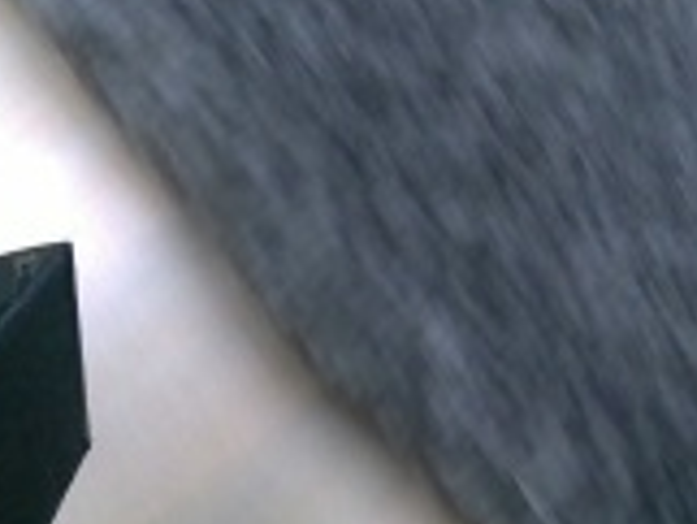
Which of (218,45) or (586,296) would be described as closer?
(586,296)

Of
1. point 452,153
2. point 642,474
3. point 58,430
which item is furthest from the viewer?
point 452,153

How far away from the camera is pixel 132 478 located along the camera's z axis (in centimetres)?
12.6

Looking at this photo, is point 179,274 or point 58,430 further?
point 179,274

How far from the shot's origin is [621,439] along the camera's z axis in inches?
4.34

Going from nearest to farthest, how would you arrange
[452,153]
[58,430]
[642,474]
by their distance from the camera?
[58,430] → [642,474] → [452,153]

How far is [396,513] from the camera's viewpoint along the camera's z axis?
0.414 ft

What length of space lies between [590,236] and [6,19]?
99 millimetres

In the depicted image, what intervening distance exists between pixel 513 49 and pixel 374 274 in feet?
0.151

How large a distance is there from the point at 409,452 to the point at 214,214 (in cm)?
4.4

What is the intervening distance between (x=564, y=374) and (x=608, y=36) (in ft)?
0.201

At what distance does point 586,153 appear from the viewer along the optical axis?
133 millimetres

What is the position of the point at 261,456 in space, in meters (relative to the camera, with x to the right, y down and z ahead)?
(-0.012, 0.026, 0.128)

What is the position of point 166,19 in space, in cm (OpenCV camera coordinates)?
(-2.8, -3.7, 14.3)

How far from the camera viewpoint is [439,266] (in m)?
0.121

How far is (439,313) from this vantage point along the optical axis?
11.9 cm

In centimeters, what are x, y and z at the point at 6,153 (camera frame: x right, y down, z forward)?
(-5.2, -1.7, 14.4)

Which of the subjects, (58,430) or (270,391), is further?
(270,391)

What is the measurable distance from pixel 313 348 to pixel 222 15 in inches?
2.10

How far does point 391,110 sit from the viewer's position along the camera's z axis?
13.2 centimetres

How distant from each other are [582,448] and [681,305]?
2.5cm

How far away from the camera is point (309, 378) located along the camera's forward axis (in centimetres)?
13.0

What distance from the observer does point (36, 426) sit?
0.084 metres
